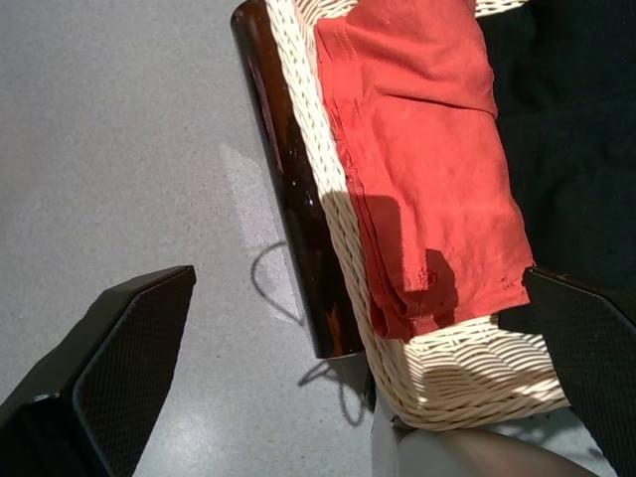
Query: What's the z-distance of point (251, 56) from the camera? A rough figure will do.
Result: 305 millimeters
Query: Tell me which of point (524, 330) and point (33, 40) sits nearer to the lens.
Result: point (524, 330)
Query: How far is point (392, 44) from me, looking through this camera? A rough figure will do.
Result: 254 millimeters
